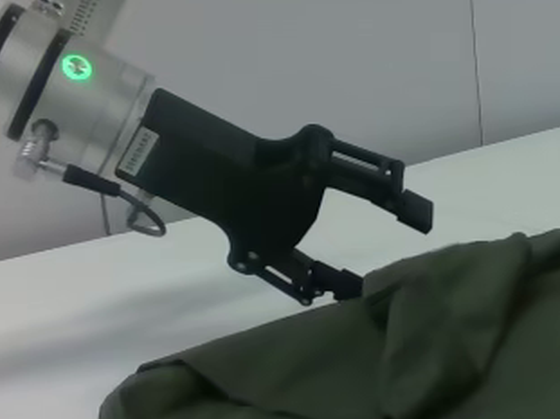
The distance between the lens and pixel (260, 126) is 94 centimetres.
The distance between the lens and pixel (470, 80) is 104 centimetres.
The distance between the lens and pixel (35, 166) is 54 centimetres.
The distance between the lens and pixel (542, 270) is 61 centimetres.
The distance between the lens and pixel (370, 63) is 98 centimetres.
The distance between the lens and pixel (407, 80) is 101 centimetres.
